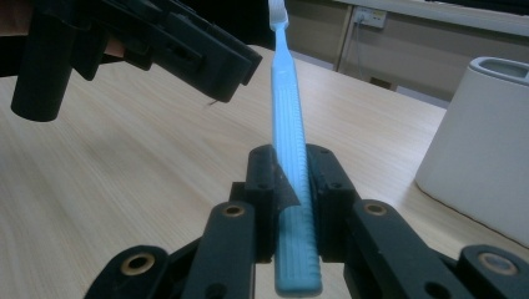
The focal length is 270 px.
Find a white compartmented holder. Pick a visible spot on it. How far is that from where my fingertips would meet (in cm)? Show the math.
Where the fingertips would meet: at (285, 165), depth ≈ 11.2 cm
White compartmented holder: at (473, 173), depth ≈ 20.7 cm
Ahead = object depth − fingertip depth = 20.7 − 11.2 = 9.5 cm
Right of the fingertips ≈ 15.2 cm
Down from the fingertips ≈ 1.2 cm
Distance = √(ahead² + right² + down²) = √(9.5² + 15.2² + 1.2²) = 18.0 cm
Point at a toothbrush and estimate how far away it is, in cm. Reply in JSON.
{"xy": [298, 277], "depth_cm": 6.9}
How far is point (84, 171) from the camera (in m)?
0.22
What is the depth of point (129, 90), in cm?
36.2
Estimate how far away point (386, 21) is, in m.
1.41
